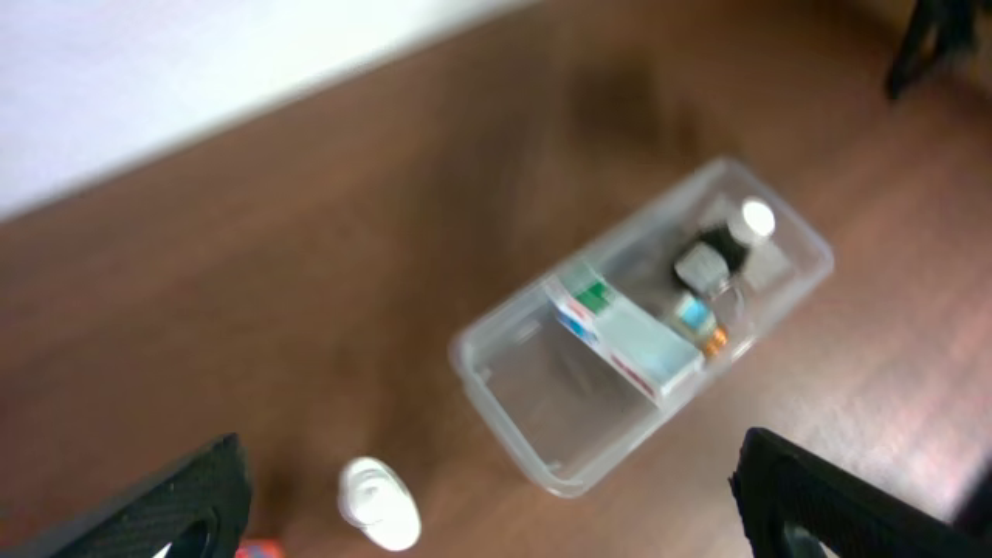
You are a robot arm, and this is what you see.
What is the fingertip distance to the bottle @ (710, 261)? Distance from the claw tips to the bottle @ (710, 261) is estimated at 414mm.
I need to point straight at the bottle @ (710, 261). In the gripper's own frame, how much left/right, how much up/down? The sideways and vertical offset from the gripper's axis to the bottle @ (710, 261) is 194mm to the right and 114mm down.
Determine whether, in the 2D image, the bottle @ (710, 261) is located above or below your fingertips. In the 2D image, the bottle @ (710, 261) is above the fingertips.
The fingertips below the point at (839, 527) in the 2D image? No.
